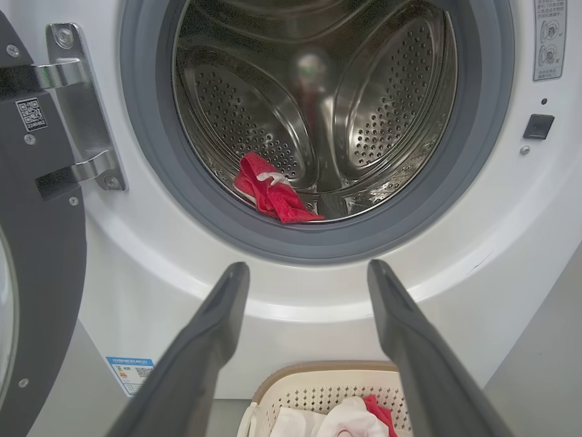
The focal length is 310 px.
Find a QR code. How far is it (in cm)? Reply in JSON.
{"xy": [31, 114], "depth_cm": 20.6}
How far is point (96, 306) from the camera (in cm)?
37.8
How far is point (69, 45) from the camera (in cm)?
23.5
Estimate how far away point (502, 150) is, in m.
0.284
